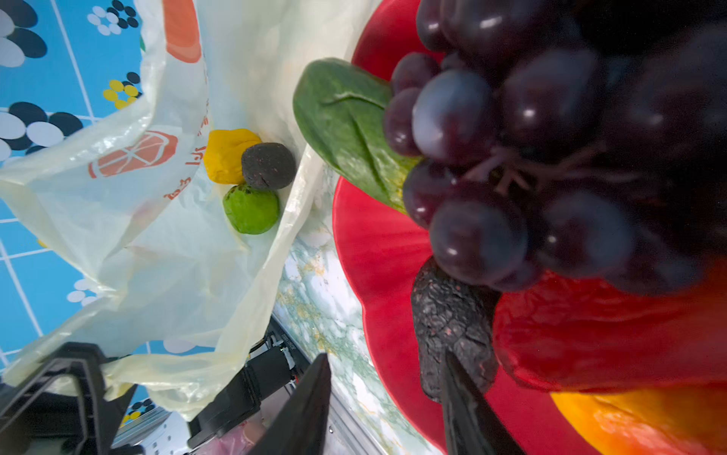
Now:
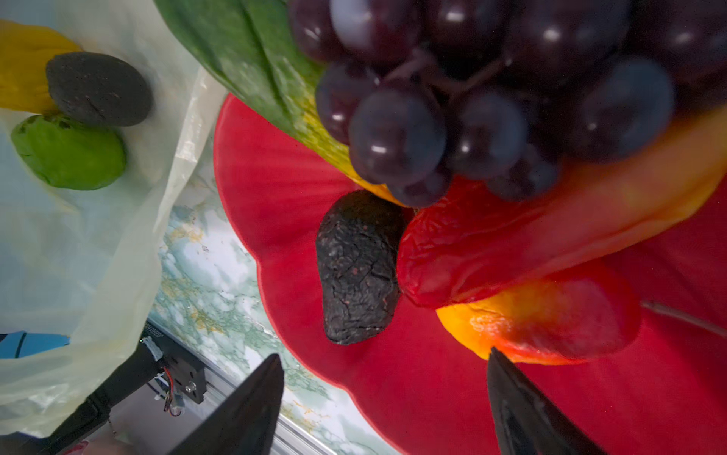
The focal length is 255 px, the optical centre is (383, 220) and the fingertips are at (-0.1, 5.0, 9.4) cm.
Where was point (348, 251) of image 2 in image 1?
[441, 310]
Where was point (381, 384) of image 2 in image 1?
out of view
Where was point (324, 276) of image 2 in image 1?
[419, 332]
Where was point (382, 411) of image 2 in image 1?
out of view
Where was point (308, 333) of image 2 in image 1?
[405, 380]
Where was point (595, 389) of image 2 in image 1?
out of view
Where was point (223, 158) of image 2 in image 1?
[338, 218]
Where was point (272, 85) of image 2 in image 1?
[373, 171]
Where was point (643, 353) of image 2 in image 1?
out of view
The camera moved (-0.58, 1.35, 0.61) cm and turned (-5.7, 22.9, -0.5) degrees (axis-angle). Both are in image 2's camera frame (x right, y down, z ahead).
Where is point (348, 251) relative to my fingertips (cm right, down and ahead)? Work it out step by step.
Same point in image 1: (441, 310)
Lens distortion: small, but non-square pixels can throw off triangulation
Estimated depth ≈ 11.5 cm
Right of the camera = (x − centre x) × depth / focal length = (348 − 383) × 11.5 / 255 = -1.6 cm
Down from the camera = (y − centre y) × depth / focal length = (251 − 220) × 11.5 / 255 = 1.4 cm
From the fingertips = (right, down, depth) − fingertips = (-1.6, 1.4, 11.5) − (-0.1, 5.0, 9.4) = (-1.5, -3.6, 2.1) cm
If I closed now, would that point be between the fingertips? no
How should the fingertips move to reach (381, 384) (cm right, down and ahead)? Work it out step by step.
Same point in image 1: out of view, so can't triangulate
Estimated depth ≈ 14.9 cm
Right of the camera ≈ -0.1 cm
Down from the camera ≈ 9.0 cm
From the fingertips = (right, down, depth) − fingertips = (-0.1, 9.0, 14.9) − (-0.1, 5.0, 9.4) = (0.0, 4.0, 5.5) cm
If I closed now, would that point be between the fingertips? no
